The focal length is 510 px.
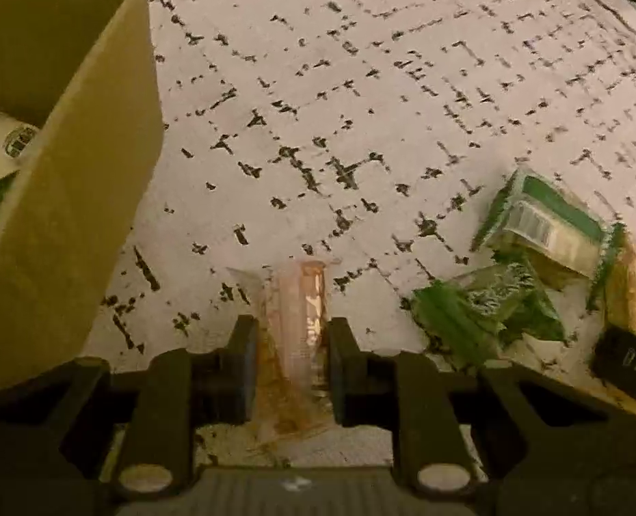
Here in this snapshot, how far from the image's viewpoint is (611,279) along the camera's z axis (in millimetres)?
230

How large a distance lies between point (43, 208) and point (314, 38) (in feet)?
0.710

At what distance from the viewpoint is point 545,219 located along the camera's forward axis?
225 millimetres

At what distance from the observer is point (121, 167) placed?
147 millimetres

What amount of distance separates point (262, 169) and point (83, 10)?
4.28 inches

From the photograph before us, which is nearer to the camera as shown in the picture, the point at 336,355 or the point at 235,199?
the point at 336,355

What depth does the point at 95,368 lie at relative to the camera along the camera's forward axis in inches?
3.46

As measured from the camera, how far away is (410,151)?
0.248 meters

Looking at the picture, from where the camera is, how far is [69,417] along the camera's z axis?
7.1cm

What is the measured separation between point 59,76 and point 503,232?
0.639 ft

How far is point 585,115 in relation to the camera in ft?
0.990

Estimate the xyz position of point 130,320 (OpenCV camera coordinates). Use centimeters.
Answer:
(-6.8, 2.4, 17.7)

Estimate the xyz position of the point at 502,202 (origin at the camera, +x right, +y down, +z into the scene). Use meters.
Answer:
(0.088, -0.025, 0.231)

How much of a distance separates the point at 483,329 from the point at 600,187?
0.508ft

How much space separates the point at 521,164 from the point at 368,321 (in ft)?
0.397

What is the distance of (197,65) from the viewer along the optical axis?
24.0cm

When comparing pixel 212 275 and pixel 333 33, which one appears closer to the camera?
pixel 212 275

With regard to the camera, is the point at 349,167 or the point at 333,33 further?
the point at 333,33

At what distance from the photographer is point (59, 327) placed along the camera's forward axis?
123 mm

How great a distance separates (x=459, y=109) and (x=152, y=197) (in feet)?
0.570

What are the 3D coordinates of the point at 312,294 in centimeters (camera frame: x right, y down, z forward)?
(-0.2, 1.0, 14.0)

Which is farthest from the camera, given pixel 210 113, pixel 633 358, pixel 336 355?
pixel 210 113

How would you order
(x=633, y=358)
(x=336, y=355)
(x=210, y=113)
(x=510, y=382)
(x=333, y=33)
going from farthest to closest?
(x=333, y=33)
(x=210, y=113)
(x=633, y=358)
(x=336, y=355)
(x=510, y=382)
